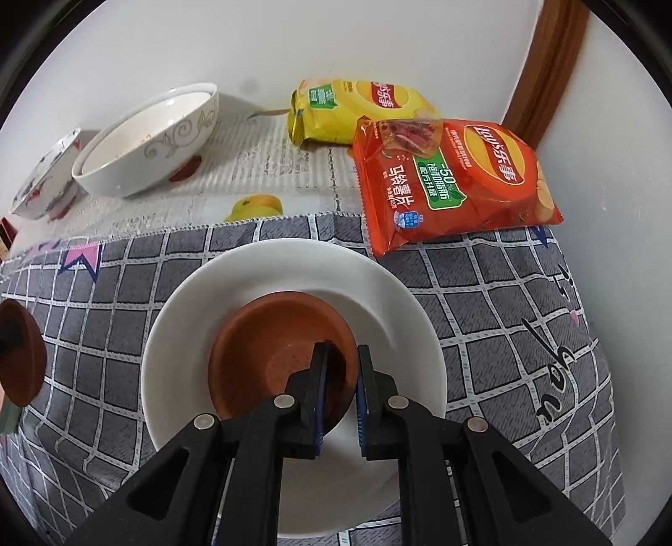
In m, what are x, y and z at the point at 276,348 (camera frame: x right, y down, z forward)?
(-0.032, 0.031, 0.124)

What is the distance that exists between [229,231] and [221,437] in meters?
0.152

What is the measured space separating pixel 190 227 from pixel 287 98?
0.804 feet

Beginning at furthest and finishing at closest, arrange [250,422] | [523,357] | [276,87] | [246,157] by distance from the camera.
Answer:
[276,87] → [246,157] → [523,357] → [250,422]

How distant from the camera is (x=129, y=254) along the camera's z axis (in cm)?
16.5

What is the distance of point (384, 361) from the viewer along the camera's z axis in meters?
0.111

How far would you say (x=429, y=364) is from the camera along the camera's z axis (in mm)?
93

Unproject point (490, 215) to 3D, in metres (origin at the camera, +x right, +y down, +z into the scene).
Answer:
(0.109, -0.052, 0.162)

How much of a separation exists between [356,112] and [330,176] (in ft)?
0.247

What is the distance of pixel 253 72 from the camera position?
241 mm

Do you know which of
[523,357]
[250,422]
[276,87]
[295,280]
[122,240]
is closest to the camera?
[250,422]

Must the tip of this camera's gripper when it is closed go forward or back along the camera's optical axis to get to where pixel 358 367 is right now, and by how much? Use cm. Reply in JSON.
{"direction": "back", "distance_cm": 2.9}

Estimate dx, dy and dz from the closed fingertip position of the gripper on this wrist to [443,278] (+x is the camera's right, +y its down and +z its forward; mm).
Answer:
(73, -42, 49)

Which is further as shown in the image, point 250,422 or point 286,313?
point 286,313

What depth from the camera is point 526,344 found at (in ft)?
0.486

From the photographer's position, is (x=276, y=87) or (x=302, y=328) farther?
(x=276, y=87)

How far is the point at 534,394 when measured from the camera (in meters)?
0.121

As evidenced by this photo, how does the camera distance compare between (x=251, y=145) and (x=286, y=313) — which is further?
(x=251, y=145)

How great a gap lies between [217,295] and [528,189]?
23.3 centimetres

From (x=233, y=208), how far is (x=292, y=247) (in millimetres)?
107

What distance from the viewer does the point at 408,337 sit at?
103 millimetres

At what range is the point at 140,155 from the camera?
5.87 inches

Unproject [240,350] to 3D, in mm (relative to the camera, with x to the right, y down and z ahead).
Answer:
(-48, 31, 114)

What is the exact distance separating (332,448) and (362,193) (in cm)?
15.9

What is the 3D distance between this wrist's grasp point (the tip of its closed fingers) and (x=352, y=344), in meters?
0.025

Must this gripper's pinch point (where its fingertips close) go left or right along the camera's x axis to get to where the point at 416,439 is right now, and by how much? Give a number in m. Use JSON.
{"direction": "right", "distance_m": 0.020}

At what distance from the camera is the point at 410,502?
1.59 inches
